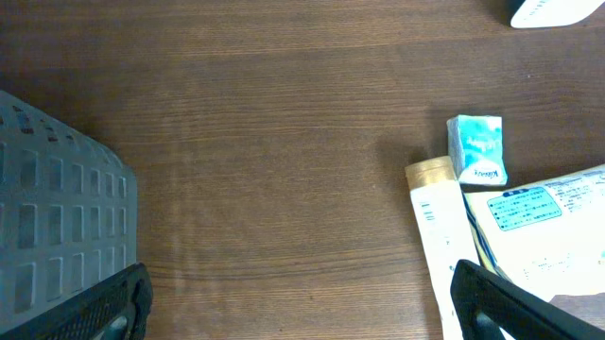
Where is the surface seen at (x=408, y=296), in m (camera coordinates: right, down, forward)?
(0.115, 0.137, 0.335)

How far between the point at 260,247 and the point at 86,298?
0.930ft

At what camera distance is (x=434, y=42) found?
0.378m

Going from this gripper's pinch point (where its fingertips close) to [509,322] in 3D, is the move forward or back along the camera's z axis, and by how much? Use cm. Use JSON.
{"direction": "back", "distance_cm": 2.5}

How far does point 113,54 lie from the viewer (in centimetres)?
38.8

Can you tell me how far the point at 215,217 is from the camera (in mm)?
354

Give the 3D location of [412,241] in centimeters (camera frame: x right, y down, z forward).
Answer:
(12.2, 7.9, 34.3)

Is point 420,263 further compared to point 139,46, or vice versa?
point 139,46

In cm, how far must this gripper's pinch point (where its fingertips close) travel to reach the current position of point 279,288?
26.5

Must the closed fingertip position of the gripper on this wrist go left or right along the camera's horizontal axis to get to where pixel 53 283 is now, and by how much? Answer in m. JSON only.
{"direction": "left", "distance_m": 0.167}

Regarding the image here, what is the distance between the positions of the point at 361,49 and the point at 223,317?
35.4 centimetres

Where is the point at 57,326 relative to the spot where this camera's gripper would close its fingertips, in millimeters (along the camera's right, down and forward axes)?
(-48, -3, -35)

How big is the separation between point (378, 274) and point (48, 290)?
289mm

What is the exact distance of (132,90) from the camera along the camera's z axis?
1.248ft

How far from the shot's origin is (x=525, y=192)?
31.0 centimetres

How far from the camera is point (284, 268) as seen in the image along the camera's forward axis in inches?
13.51

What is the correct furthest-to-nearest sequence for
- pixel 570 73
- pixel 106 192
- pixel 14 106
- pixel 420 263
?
1. pixel 570 73
2. pixel 420 263
3. pixel 106 192
4. pixel 14 106

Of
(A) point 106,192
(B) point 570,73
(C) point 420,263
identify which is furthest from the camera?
(B) point 570,73

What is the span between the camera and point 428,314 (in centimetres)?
33.2

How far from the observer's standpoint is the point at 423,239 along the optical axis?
0.318 meters

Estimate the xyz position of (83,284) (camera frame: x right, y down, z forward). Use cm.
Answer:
(-17.2, 8.9, 23.7)

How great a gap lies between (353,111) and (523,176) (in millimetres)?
209

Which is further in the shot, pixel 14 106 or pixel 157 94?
pixel 157 94

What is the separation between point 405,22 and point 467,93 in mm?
118

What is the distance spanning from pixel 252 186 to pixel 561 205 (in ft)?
1.048

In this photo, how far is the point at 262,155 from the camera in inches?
14.30

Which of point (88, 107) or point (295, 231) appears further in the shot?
point (88, 107)
